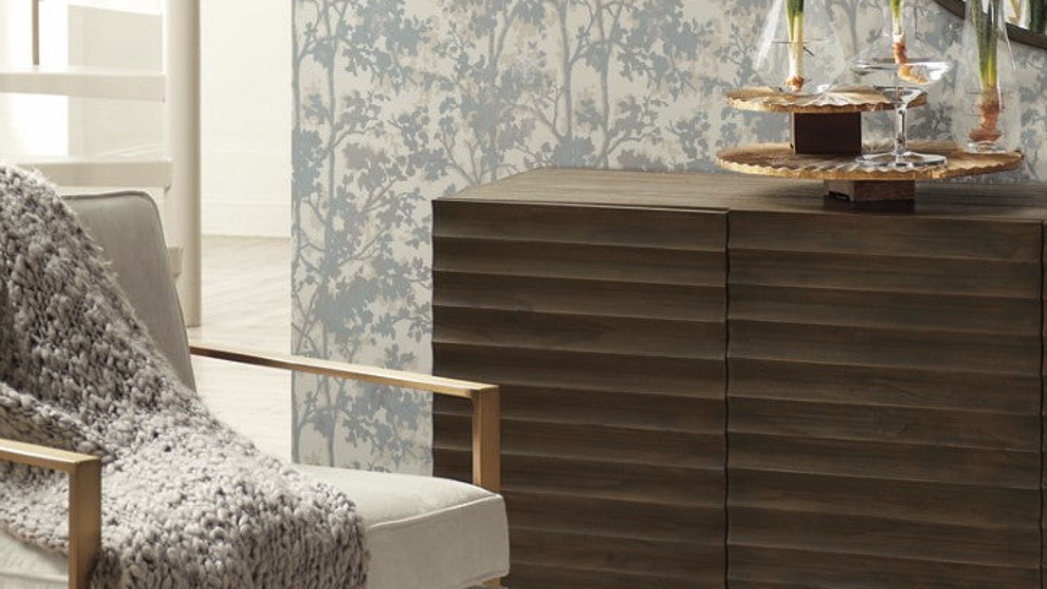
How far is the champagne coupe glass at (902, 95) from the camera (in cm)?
308.4
